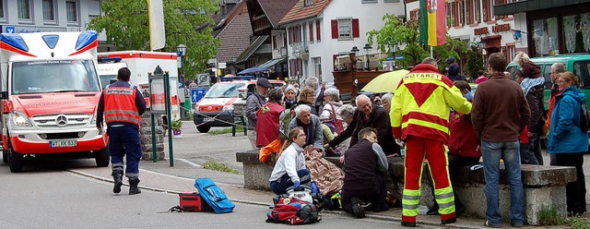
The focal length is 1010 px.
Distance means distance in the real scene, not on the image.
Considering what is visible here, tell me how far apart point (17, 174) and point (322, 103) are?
5848 millimetres

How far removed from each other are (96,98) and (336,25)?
55422 mm

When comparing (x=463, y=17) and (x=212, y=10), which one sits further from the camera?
(x=212, y=10)

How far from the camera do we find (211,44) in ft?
214

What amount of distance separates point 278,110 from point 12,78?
6.69m

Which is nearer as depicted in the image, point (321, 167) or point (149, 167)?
point (321, 167)

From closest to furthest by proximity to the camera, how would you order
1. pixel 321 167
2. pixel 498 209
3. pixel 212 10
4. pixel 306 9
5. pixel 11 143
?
pixel 498 209 < pixel 321 167 < pixel 11 143 < pixel 212 10 < pixel 306 9

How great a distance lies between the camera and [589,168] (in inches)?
673

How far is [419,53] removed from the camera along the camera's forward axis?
4428 centimetres

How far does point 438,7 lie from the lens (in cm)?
2500

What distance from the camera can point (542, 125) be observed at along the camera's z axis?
41.5 feet

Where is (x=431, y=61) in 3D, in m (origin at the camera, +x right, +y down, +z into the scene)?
(1.62, -0.63, 12.02)

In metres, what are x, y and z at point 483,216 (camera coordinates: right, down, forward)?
(2.04, 1.10, 10.97)

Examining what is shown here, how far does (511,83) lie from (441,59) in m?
35.5

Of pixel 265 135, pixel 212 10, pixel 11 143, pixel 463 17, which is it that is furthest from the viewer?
pixel 212 10

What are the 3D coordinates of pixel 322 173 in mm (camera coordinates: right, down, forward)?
(346, 745, 12898)

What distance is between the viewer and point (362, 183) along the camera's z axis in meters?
11.6

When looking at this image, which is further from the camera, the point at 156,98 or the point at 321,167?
the point at 156,98

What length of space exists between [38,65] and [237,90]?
51.7 feet

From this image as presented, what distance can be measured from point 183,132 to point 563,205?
89.0 ft

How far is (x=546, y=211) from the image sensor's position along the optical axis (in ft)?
33.9

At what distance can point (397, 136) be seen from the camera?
10930 millimetres

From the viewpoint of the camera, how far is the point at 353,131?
514 inches
